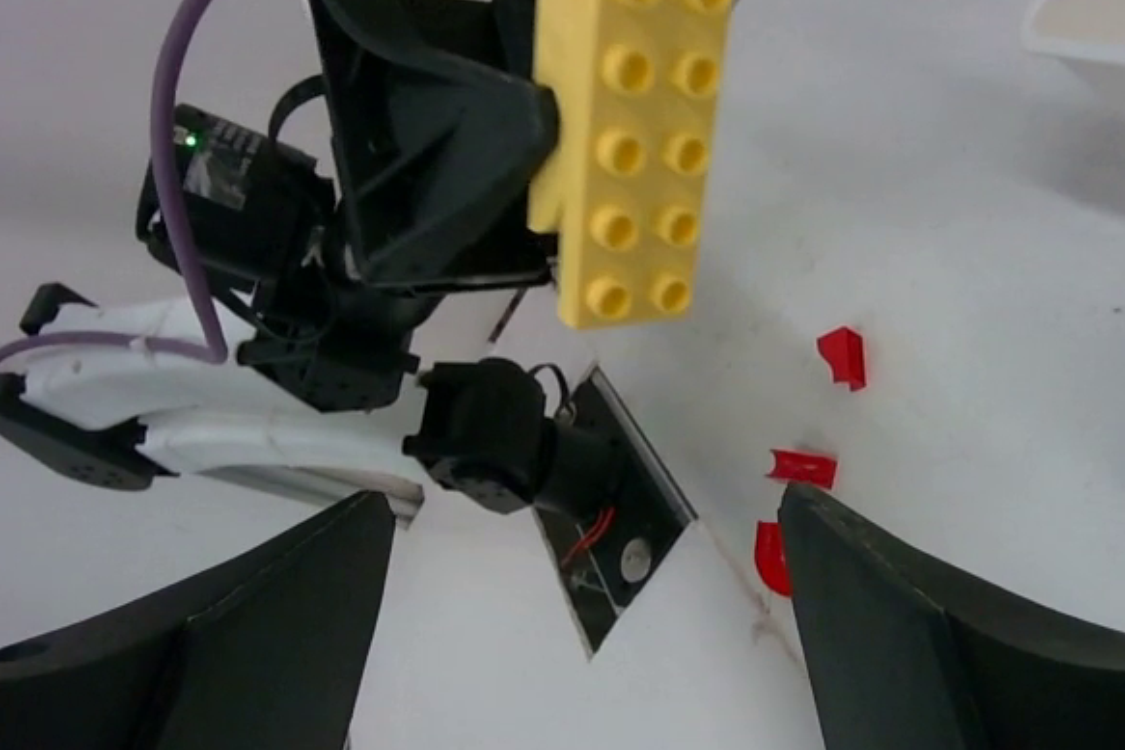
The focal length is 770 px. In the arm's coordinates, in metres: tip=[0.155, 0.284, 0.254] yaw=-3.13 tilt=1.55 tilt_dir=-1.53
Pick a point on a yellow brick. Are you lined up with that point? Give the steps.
Yellow brick: at (635, 8)
Going straight down, the gripper lands at: (1112, 708)
Gap right in the image: about 0.055 m, after correcting for the viewing angle (in raw pixels, the point is left of the landing spot)
Gap up in the image: about 0.072 m
Image right, in the arm's axes = (cos(yaw), sin(yaw)) = (cos(-3.13), sin(-3.13)) = (-1.000, -0.012)
Image up, in the arm's axes = (-sin(yaw), cos(yaw)) = (0.012, -1.000)
Move = gap right * image right + gap up * image up = 0.055 * (-1.000, -0.012) + 0.072 * (0.012, -1.000) = (-0.054, -0.073) m
New position = tip + move = (0.155, 0.284) + (-0.054, -0.073) = (0.101, 0.211) m
Length of the move = sqrt((-0.054)^2 + (-0.073)^2) = 0.091 m
Lined up (within 0.02 m)? 0.091 >= 0.02, so no
